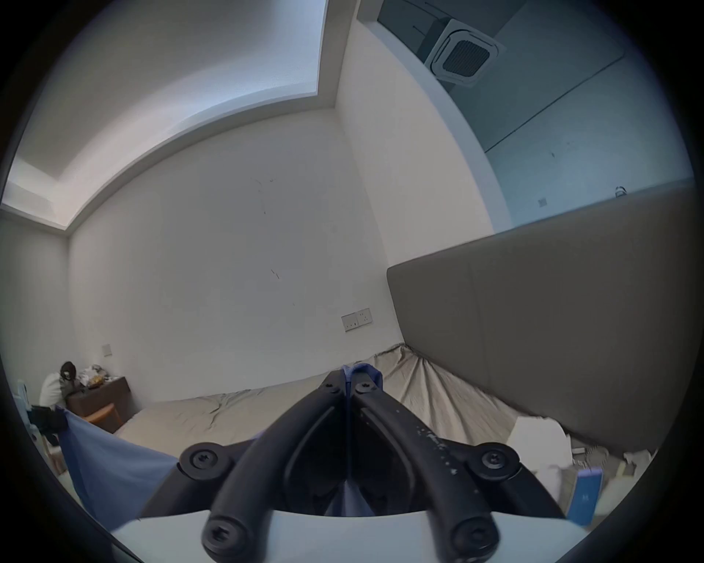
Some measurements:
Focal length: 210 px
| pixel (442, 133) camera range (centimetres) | 49.8 |
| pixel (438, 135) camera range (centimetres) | 52.3 |
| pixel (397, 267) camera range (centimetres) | 104.2 |
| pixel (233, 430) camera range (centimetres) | 67.1 |
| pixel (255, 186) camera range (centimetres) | 116.8 |
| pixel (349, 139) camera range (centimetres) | 126.0 |
